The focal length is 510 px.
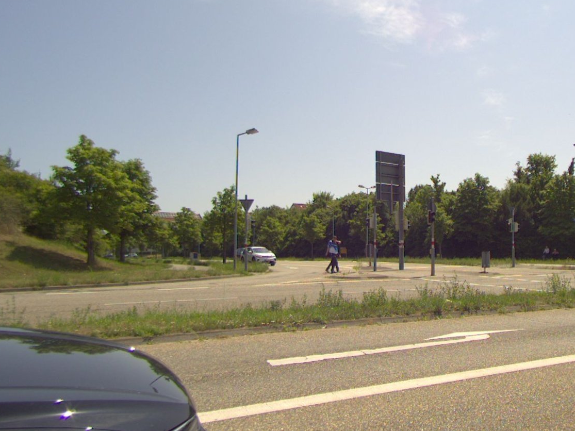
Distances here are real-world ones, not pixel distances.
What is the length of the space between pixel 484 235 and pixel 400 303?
52149mm

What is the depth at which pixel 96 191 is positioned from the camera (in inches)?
1229

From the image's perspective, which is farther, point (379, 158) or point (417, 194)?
point (417, 194)

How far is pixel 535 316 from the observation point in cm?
937

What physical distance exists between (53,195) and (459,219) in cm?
4360

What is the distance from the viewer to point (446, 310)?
384 inches

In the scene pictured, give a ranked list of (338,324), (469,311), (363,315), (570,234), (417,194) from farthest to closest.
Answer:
1. (417,194)
2. (570,234)
3. (469,311)
4. (363,315)
5. (338,324)

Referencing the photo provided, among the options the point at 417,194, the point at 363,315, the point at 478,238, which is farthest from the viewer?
the point at 417,194

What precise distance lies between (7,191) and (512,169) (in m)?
55.9

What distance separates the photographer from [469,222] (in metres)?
57.8

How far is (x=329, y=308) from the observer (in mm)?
9459

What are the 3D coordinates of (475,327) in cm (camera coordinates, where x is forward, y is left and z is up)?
(808, -315, -180)

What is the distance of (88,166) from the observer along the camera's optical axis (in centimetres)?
2950

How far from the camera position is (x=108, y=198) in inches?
1192

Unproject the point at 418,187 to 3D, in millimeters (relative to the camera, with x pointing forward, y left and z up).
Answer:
(70151, -18545, 3778)

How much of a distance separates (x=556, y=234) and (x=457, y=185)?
1316 centimetres

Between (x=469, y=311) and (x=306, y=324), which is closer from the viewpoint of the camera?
(x=306, y=324)

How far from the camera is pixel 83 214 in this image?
97.4 ft

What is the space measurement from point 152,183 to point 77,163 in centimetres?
1008

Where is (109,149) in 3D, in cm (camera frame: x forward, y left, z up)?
(3093, 985, 353)

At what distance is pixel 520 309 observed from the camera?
1010cm

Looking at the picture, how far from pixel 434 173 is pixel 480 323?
64.8 meters

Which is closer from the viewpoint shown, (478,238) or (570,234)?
(570,234)
